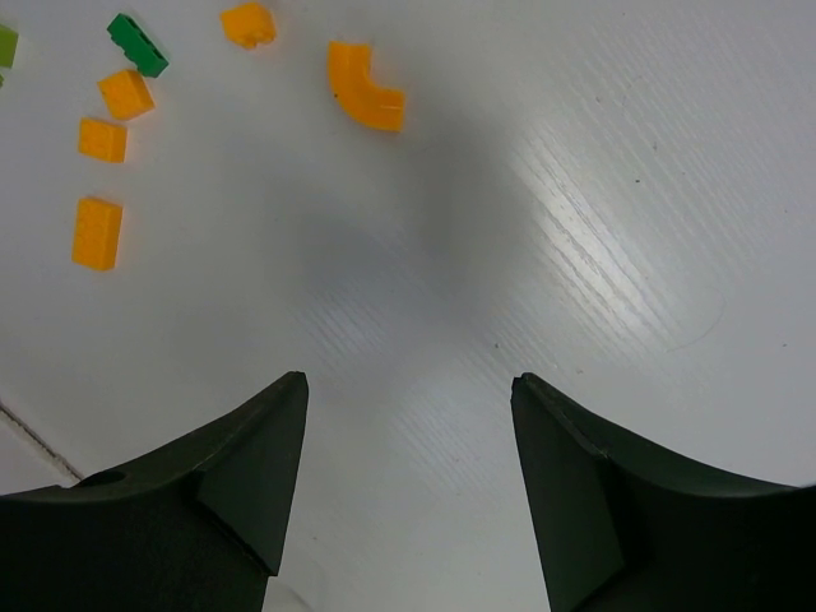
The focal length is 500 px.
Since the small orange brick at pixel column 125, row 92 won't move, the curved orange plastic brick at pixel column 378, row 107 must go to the left in the image to meet it.
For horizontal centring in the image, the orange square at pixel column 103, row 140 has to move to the right.
